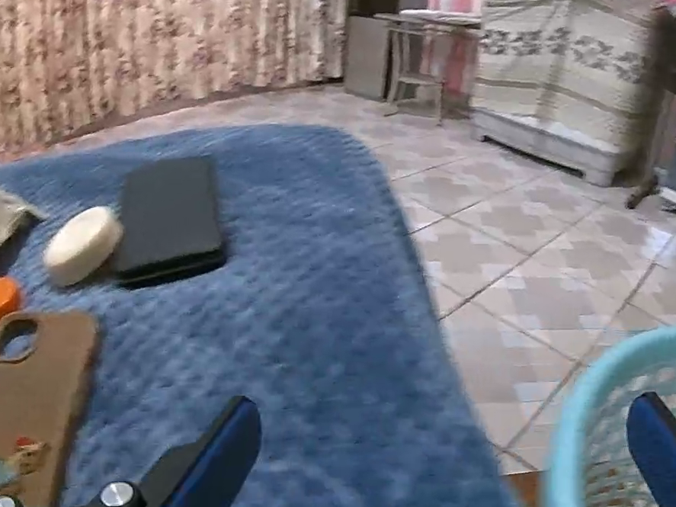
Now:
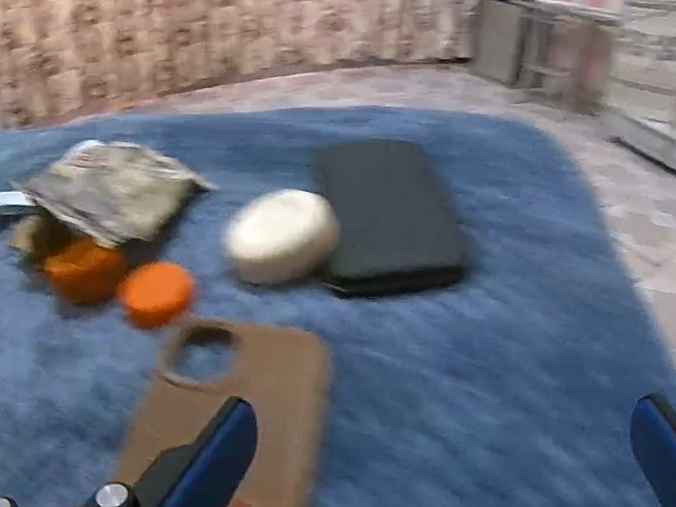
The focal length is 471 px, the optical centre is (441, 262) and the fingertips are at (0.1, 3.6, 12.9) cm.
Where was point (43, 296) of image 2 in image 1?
out of view
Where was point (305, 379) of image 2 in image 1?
[79, 349]
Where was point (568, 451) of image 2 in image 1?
[276, 392]
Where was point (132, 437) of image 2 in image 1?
out of view
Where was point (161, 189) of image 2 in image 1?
[1, 220]
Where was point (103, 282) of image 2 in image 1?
out of view
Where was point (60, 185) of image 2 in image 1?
out of view
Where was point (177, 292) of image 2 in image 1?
[7, 298]
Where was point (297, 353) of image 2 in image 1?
[76, 330]
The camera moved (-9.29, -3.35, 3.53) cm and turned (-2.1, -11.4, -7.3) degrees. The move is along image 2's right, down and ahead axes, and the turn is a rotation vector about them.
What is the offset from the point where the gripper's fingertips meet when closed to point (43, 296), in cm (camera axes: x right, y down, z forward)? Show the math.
Same point in image 1: out of view, so can't triangulate
Depth by eye ~ 20.5 cm
Right of the camera ~ -23.8 cm
Down from the camera ~ 2.0 cm
From the fingertips = (right, down, depth) - fingertips = (-23.8, 2.0, 20.5) - (0.1, 3.6, 12.9) = (-23.9, -1.6, 7.6) cm
Between the fingers? no
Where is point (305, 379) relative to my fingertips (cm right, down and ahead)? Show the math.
Same point in image 1: (79, 349)
Lens distortion: too large to triangulate
Depth by eye ~ 18.6 cm
Right of the camera ~ -5.7 cm
Down from the camera ~ 4.9 cm
From the fingertips = (right, down, depth) - fingertips = (-5.7, 4.9, 18.6) - (0.1, 3.6, 12.9) = (-5.8, 1.3, 5.7) cm
Between the fingers? no
